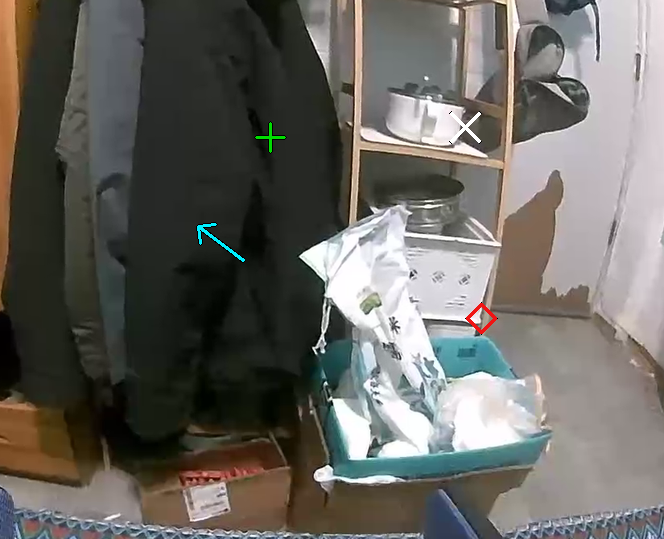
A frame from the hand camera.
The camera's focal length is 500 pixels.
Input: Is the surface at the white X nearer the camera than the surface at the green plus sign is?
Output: no
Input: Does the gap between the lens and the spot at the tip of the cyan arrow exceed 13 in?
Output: yes
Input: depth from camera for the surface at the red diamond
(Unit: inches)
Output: 37.2 in
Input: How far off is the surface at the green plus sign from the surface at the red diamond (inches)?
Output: 21.7 in
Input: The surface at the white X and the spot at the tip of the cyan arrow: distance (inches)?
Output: 26.2 in
